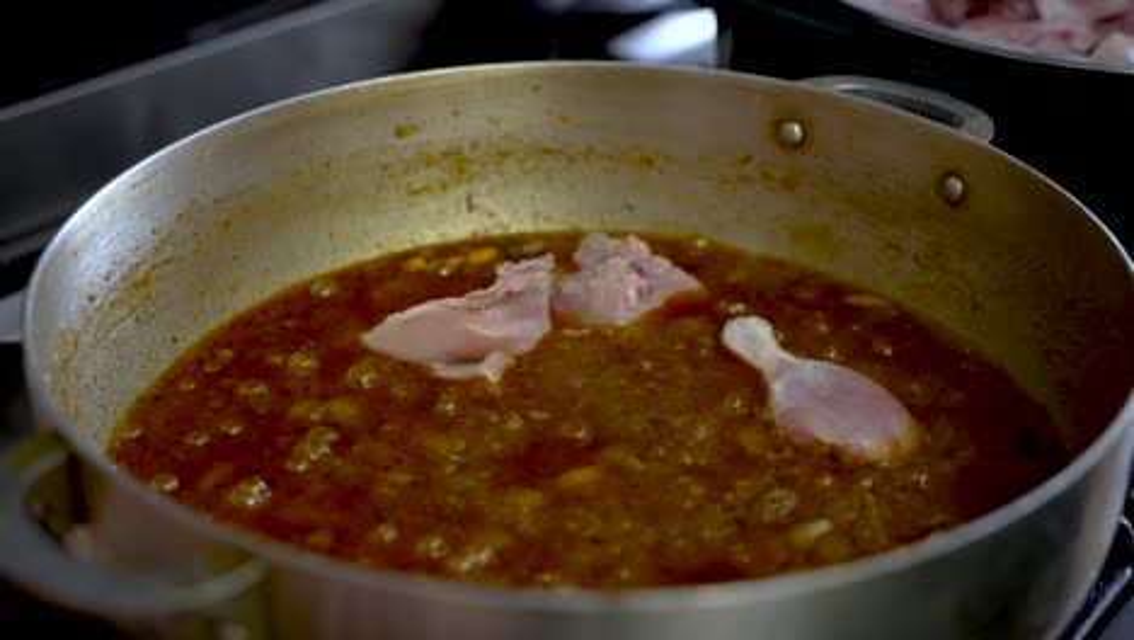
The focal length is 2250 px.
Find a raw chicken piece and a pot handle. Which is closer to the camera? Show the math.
Raw chicken piece: at (825, 398), depth ≈ 92.0 cm
Pot handle: at (912, 103), depth ≈ 102.5 cm
Depths: 92.0 < 102.5
Closer to the camera: raw chicken piece
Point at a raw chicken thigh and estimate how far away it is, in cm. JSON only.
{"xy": [473, 323], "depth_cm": 97.3}
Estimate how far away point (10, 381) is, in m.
0.841
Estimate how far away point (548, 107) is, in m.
1.062
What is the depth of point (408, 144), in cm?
105.5
